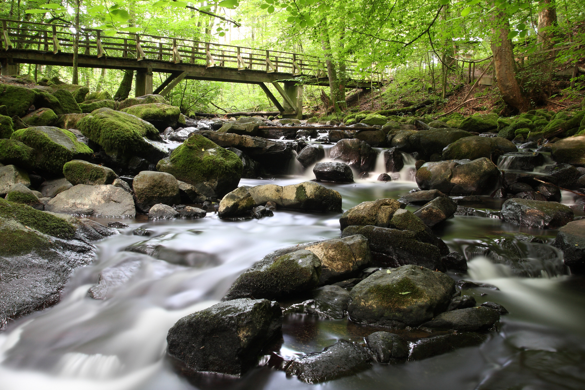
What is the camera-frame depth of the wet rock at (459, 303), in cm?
293.0
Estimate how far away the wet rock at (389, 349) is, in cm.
238.9
